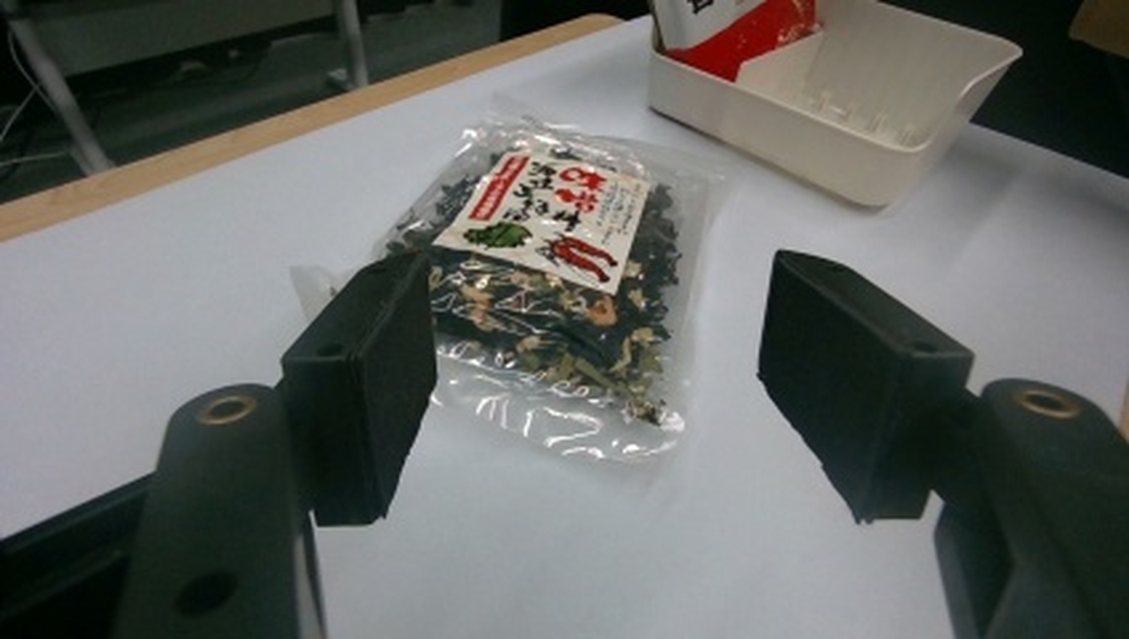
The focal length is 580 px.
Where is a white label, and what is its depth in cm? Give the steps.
Position in the image: (549, 214)
Edge pixels: (474, 192), (632, 238)
Size in the image = √((632 − 474)² + (238 − 192)²) = 165 px
Actual size ≈ 9.9 cm
Depth = focal length × actual size ÷ size in the image = 580 × 9.9 ÷ 165 = 34.8 cm
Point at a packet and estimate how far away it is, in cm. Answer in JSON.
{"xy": [720, 33], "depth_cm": 43.9}
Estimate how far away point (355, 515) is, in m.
0.08
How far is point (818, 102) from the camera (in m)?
0.50
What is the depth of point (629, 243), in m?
0.33
